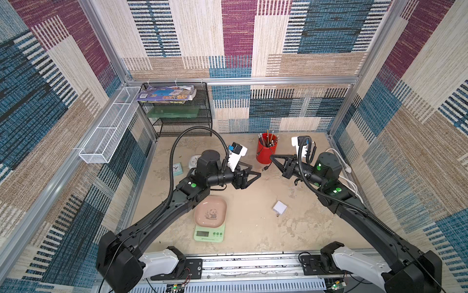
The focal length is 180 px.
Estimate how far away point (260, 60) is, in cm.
89.4
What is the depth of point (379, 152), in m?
0.865
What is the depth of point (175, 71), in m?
0.924
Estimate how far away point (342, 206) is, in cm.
52.1
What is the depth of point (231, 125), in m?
1.221
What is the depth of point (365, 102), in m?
0.937
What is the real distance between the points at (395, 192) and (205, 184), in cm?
79.6
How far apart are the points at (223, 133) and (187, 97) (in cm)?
46.6
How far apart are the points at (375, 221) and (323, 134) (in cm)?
85.2
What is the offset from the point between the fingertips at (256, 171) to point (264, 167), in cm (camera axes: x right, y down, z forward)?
3.5, -1.1, 2.5
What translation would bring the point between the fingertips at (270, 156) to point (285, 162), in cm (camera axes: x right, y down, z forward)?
4.6, 2.0, -3.9
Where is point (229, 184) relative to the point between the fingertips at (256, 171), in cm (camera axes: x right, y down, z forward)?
-10.0, 4.4, -4.0
